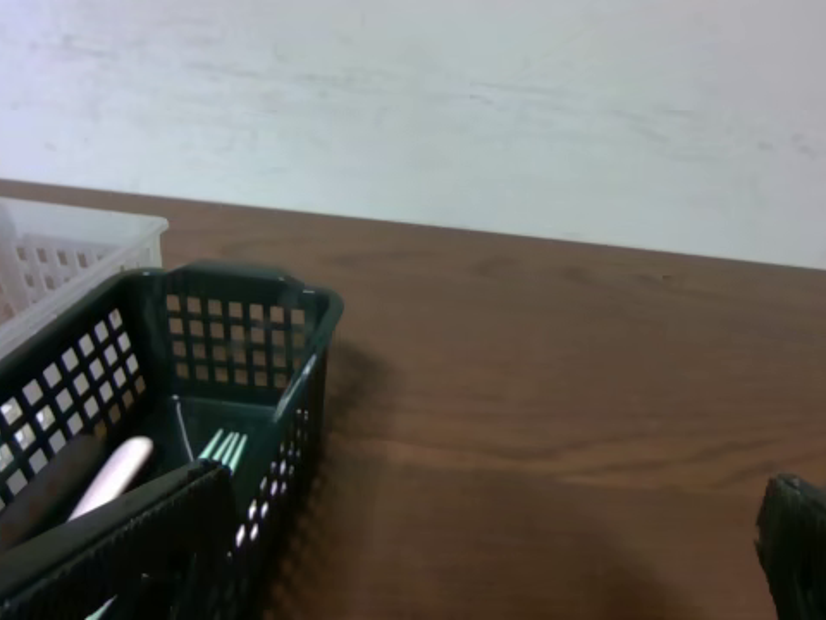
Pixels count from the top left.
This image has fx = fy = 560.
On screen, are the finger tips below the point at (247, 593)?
no
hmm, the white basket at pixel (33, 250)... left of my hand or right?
left
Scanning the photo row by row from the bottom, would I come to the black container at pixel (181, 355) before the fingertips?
no
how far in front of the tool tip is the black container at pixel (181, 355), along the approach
214 millimeters
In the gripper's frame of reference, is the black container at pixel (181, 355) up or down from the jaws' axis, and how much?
down by 91 millimeters
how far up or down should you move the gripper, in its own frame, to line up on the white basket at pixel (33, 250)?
down by 45 millimeters
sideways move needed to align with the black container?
left by 185 millimeters
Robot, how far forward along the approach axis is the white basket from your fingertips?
269 millimeters
